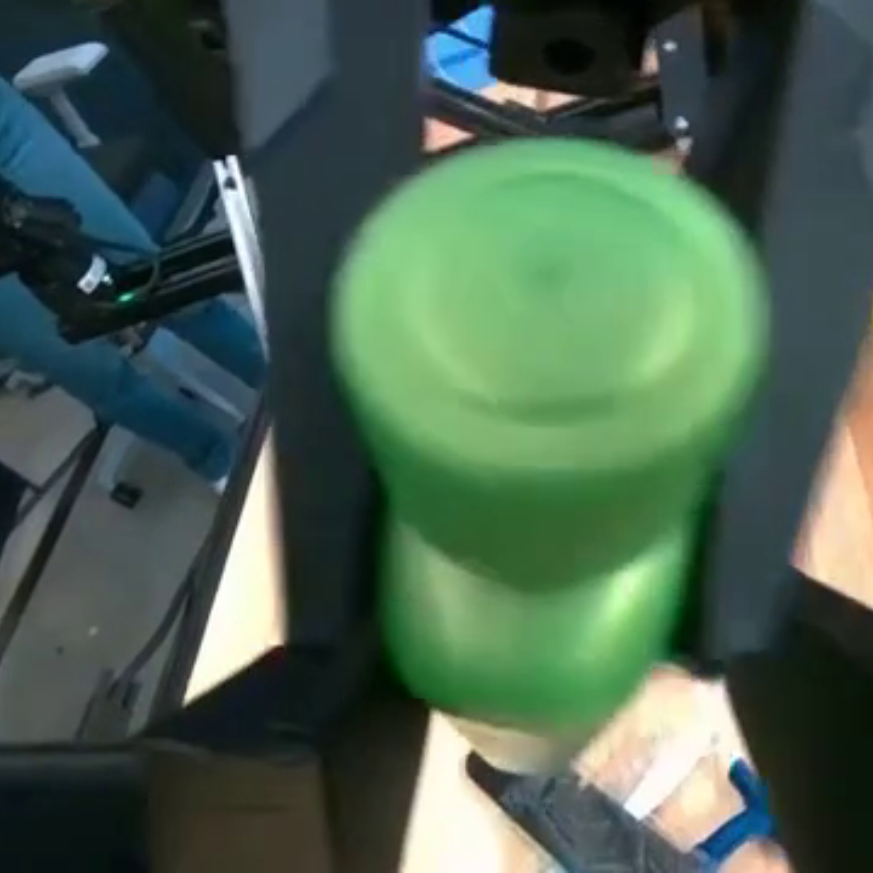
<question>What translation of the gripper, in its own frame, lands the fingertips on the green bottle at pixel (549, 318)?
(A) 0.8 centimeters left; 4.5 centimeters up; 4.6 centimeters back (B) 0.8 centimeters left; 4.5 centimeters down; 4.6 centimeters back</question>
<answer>(A) 0.8 centimeters left; 4.5 centimeters up; 4.6 centimeters back</answer>
